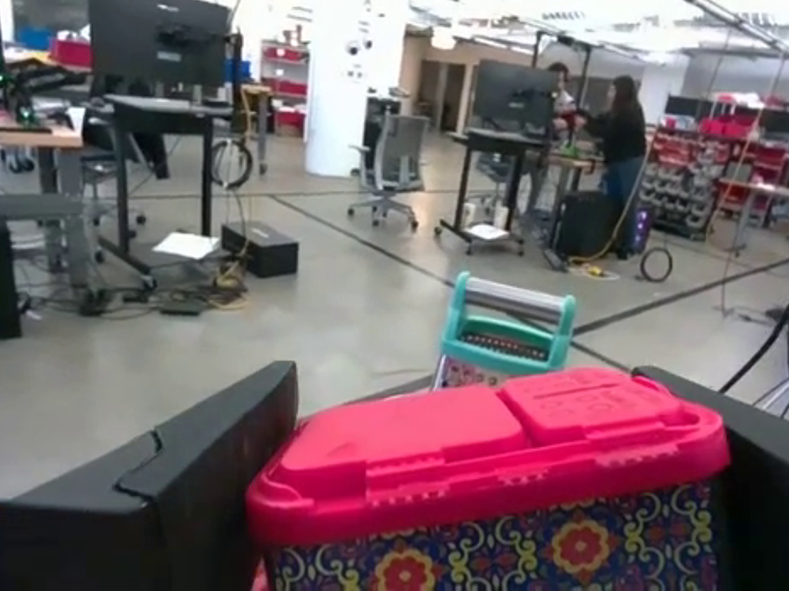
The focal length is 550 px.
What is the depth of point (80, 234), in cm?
284.3
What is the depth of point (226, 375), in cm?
239.9
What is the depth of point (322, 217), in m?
5.009
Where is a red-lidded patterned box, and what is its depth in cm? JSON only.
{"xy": [496, 480], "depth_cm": 6.7}
